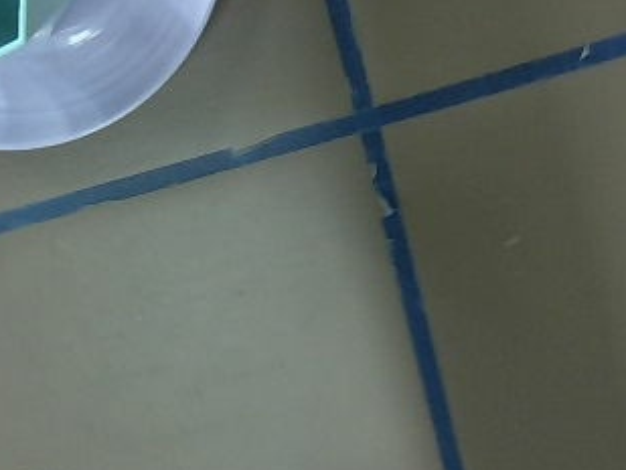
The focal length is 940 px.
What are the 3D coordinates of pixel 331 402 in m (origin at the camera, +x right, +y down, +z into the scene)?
(0.009, 0.082, 0.472)

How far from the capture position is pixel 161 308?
46.0cm

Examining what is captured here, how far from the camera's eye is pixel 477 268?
454 mm

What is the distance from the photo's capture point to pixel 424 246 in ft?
1.48

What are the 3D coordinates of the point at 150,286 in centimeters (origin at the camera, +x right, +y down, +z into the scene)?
(-7.9, 2.5, 45.7)

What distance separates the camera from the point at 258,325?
1.515 feet

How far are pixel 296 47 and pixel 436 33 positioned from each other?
0.210 feet

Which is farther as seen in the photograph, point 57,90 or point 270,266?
point 270,266

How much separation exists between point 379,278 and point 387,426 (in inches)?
3.00

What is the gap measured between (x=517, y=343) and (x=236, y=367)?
0.450ft

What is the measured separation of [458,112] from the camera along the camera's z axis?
43.5 cm

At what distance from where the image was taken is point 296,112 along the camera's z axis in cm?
43.5

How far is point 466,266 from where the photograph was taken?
17.86 inches

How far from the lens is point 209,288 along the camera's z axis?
0.46m

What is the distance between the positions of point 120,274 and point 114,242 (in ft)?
0.05

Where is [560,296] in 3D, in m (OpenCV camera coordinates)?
(0.118, 0.029, 0.457)

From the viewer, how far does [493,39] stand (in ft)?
1.40

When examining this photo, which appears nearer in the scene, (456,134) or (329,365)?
(456,134)

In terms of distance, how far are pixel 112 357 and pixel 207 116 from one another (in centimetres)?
13.0

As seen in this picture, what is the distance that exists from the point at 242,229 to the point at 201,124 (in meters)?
0.05
